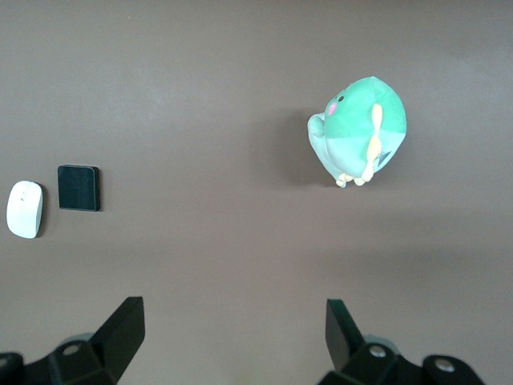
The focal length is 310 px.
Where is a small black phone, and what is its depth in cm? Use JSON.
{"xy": [78, 188], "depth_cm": 58.2}
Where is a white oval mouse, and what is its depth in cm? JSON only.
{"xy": [24, 209], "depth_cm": 58.8}
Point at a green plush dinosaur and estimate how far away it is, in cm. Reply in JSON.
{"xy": [359, 129], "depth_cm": 37.9}
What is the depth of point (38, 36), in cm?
55.2
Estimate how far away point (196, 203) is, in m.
0.59
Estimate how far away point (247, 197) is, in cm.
57.9
